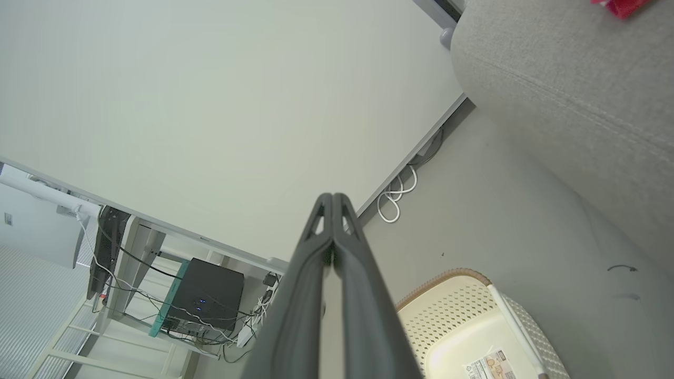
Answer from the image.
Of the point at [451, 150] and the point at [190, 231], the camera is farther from the point at [190, 231].
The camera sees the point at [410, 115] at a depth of 75.0 cm.
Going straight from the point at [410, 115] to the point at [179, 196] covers 77.5 cm.
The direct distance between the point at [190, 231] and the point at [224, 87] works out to 55.2 cm.
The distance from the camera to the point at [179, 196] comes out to 84.0 cm.
